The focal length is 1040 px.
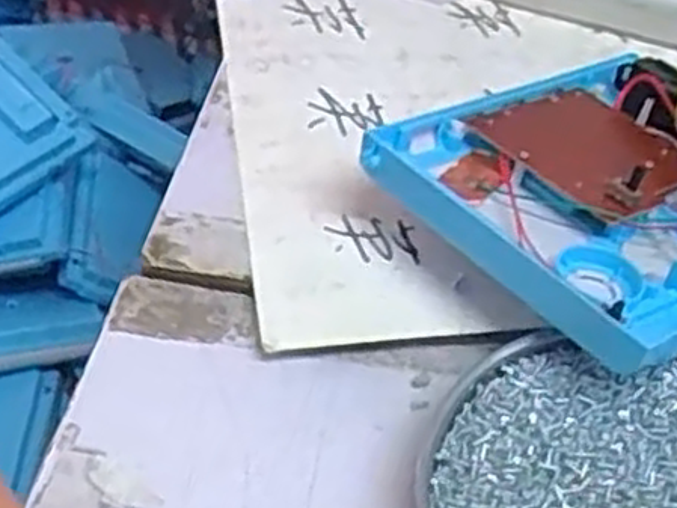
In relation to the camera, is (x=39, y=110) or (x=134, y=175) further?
(x=134, y=175)

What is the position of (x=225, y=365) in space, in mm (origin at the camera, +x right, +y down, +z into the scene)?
(-39, 39, 368)

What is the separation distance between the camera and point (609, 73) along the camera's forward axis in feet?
1.492

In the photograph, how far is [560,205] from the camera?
386 mm

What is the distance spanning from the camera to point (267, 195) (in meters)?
0.417

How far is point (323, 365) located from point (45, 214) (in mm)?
441

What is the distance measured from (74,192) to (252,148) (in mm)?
426

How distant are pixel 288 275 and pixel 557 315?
0.105m

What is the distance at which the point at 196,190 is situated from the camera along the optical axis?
416 millimetres

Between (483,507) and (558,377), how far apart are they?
0.176 ft

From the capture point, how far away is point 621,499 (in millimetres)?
315

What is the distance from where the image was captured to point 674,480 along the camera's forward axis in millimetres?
320

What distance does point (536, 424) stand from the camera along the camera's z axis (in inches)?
12.88

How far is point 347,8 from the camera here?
1.668 ft

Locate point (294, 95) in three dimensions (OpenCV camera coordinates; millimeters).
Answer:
(-18, -67, 460)

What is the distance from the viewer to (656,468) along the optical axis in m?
0.323

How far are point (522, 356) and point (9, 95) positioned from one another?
528mm

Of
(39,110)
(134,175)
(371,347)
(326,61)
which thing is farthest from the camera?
(134,175)

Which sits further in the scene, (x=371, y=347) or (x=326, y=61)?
(x=326, y=61)

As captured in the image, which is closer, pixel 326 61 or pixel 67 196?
pixel 326 61

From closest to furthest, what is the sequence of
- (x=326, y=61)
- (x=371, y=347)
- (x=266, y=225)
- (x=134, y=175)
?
1. (x=371, y=347)
2. (x=266, y=225)
3. (x=326, y=61)
4. (x=134, y=175)

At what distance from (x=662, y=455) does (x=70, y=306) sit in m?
0.547

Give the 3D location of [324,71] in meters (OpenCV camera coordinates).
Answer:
(-0.005, -0.079, 0.474)
